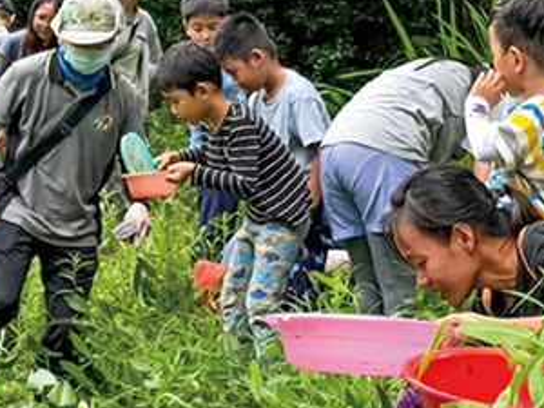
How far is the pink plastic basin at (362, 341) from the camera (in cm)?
402.0
